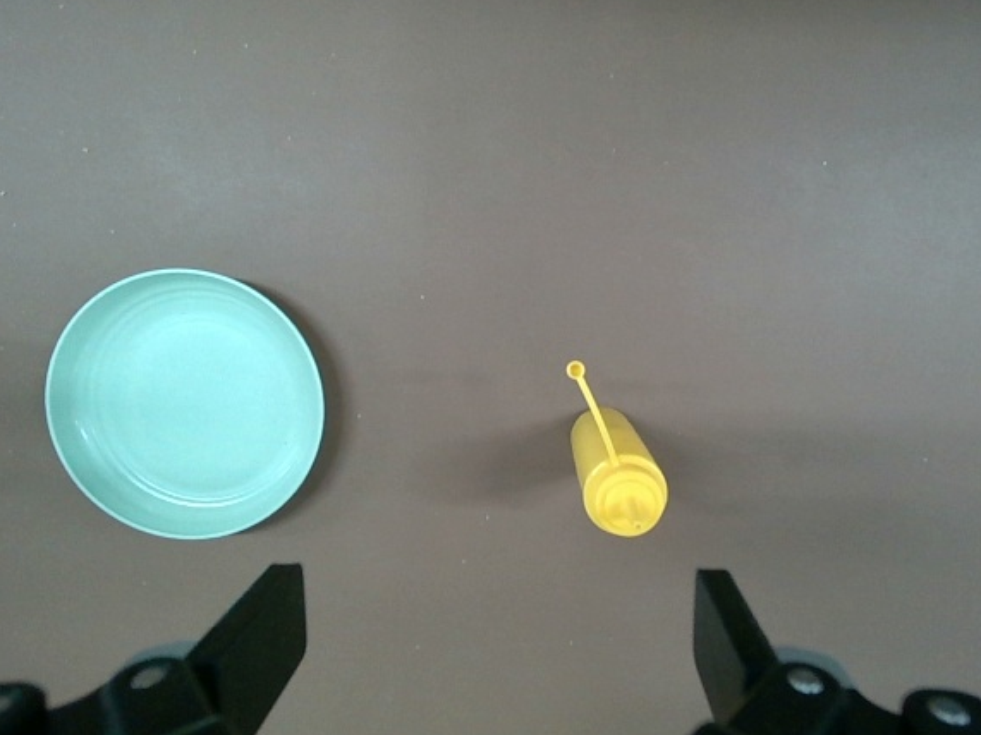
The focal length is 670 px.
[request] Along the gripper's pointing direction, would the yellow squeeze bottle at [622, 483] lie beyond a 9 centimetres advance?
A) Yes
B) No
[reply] A
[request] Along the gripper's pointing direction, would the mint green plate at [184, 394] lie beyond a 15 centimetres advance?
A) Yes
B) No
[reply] A
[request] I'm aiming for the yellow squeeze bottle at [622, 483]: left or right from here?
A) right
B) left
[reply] A
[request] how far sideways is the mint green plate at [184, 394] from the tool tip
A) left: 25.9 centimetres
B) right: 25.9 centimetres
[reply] A
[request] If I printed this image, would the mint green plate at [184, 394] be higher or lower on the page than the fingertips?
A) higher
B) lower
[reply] A
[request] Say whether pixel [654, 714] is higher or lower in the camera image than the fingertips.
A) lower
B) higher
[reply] A
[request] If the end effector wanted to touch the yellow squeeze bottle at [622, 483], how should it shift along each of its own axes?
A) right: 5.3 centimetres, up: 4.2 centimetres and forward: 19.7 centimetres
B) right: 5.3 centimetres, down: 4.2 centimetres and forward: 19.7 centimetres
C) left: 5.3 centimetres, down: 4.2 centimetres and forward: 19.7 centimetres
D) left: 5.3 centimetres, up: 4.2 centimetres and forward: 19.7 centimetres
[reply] B
